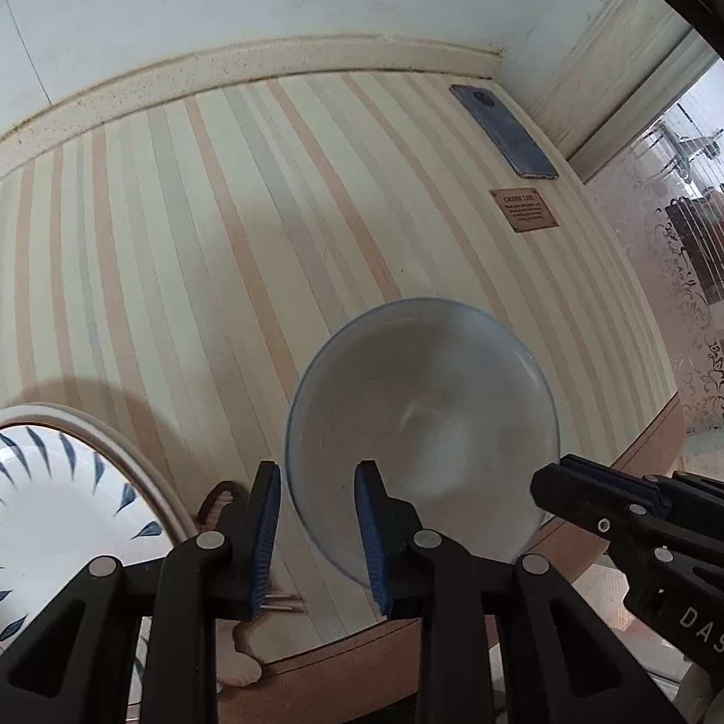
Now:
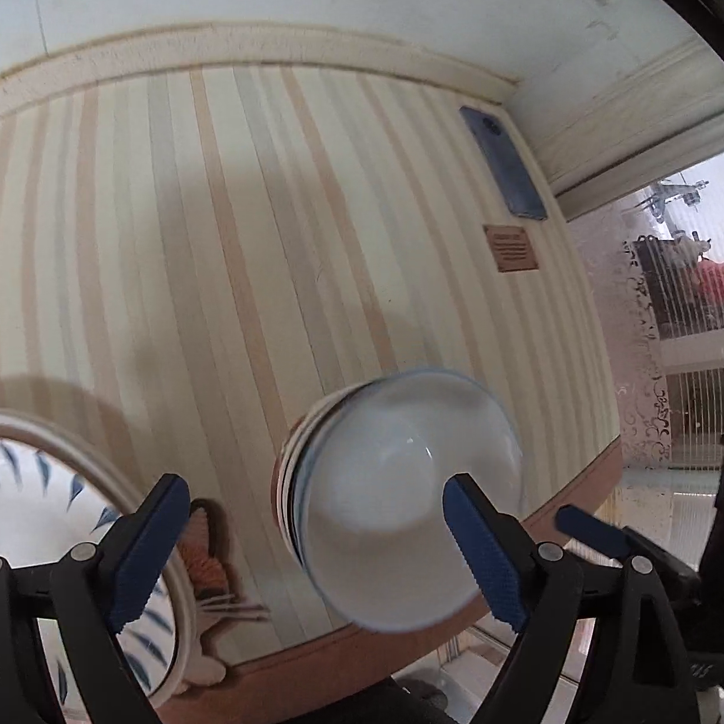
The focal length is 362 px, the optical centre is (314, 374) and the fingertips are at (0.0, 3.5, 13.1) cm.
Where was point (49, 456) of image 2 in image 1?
[74, 439]
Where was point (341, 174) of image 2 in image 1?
[337, 163]
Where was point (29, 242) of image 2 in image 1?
[57, 266]
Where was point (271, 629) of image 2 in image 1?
[307, 622]
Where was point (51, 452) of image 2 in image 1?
[73, 434]
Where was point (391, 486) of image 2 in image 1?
[418, 454]
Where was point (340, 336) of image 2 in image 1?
[355, 310]
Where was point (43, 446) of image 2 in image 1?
[68, 430]
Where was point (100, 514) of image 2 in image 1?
[122, 493]
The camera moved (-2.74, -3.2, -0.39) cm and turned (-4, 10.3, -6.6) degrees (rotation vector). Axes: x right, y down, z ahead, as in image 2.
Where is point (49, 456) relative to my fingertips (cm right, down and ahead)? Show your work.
Same point in image 1: (74, 439)
Lens distortion: significant, but it mostly cancels in the depth
Without the rotation = (74, 439) rotated by (4, -10.3, 6.6) degrees = (-37, 385)
Parallax in x = -37 - 49 = -86 px
Pixels from centre = -37 - 314 = -351 px
Depth = (focal length × move right - pixels from centre × move ahead) / parallax = (362 × (-2.74) - (-351) × (-0.39)) / (-86) = (-991.88 - 136.89) / (-86) = -1128.77 / (-86) = 13.1 cm
Right of the camera ≈ -12.2 cm
Down from the camera ≈ 3.8 cm
Offset = (right, down, depth) - fingertips = (-12.2, 3.8, 13.1) - (0.0, 3.5, 13.1) = (-12.2, 0.3, 0.0) cm
If I closed now, would that point be between the fingertips? no
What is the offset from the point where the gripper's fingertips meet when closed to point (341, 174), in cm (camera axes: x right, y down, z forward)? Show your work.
Same point in image 1: (337, 163)
Lens distortion: too large to triangulate
Depth ≈ 25.1 cm
Right of the camera ≈ 2.1 cm
Down from the camera ≈ -15.5 cm
Offset = (right, down, depth) - fingertips = (2.1, -15.5, 25.1) - (0.0, 3.5, 13.1) = (2.1, -19.0, 12.0) cm
If I closed now, would that point be between the fingertips? no
